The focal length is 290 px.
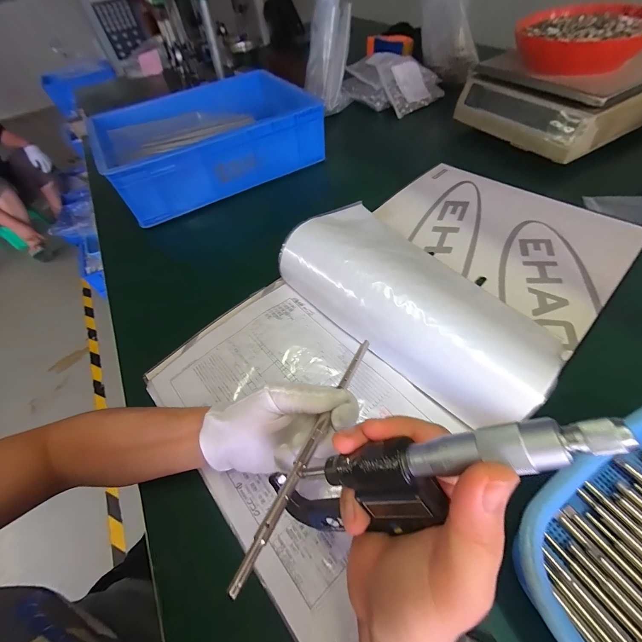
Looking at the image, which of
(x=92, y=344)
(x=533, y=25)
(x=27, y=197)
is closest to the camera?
(x=533, y=25)

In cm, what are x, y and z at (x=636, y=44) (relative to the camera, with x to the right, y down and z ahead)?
(46.7, -40.9, 43.4)

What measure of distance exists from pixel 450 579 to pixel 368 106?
2.864 ft

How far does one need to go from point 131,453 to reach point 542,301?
47.7 centimetres

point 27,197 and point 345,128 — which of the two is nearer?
point 345,128

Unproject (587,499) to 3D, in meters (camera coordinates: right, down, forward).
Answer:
(0.217, 0.145, 0.238)

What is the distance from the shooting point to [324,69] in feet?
2.20

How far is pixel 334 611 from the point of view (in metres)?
0.22

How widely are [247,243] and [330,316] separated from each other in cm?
37.0

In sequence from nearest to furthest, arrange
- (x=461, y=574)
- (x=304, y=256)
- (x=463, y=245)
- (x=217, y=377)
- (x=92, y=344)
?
(x=461, y=574), (x=217, y=377), (x=304, y=256), (x=463, y=245), (x=92, y=344)

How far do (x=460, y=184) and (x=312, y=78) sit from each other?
460 mm

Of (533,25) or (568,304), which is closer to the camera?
(568,304)

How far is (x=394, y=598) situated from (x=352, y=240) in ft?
1.02

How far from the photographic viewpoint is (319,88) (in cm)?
70.4

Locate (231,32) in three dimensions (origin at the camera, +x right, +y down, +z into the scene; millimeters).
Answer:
(-316, -1016, 1032)

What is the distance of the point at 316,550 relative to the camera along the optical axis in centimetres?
23.8

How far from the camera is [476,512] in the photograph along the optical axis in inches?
4.17

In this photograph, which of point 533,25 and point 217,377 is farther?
point 533,25

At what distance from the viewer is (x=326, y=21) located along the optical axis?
608mm

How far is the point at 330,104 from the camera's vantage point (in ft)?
2.31

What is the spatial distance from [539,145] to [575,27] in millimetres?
158

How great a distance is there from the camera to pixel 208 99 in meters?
0.59

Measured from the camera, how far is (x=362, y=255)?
334 mm
